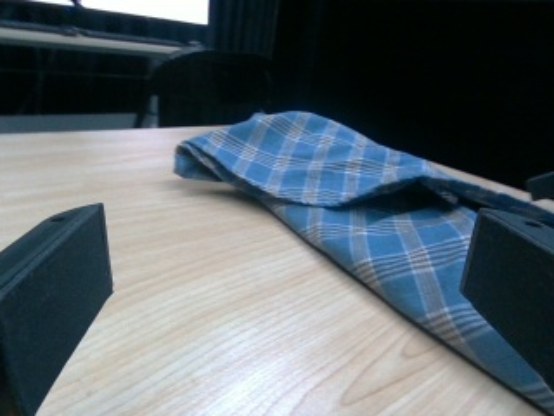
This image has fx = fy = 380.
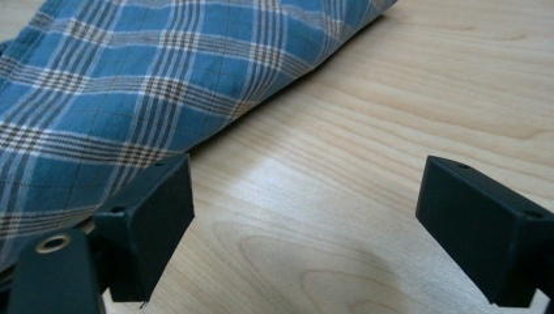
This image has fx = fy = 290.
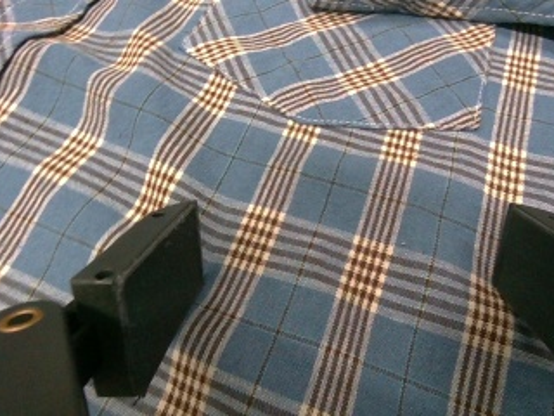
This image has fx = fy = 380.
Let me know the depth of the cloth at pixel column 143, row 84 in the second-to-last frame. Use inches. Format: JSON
{"answer_in": 4.9}
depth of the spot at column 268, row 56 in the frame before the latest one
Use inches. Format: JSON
{"answer_in": 5.9}
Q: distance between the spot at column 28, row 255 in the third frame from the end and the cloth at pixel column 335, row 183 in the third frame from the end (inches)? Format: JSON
{"answer_in": 11.0}
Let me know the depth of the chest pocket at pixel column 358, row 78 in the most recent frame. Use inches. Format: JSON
{"answer_in": 6.3}
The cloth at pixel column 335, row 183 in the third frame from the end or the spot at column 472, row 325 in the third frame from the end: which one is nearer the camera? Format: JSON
{"answer": "spot at column 472, row 325 in the third frame from the end"}
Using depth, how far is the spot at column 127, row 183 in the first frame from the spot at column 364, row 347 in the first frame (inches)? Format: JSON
{"answer_in": 10.3}
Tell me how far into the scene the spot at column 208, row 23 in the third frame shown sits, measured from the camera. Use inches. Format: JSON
{"answer_in": 7.2}
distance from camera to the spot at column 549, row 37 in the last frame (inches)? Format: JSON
{"answer_in": 6.4}
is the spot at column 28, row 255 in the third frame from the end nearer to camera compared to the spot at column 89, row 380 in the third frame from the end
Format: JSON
{"answer": true}
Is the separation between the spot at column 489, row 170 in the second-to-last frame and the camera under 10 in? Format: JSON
{"answer": true}
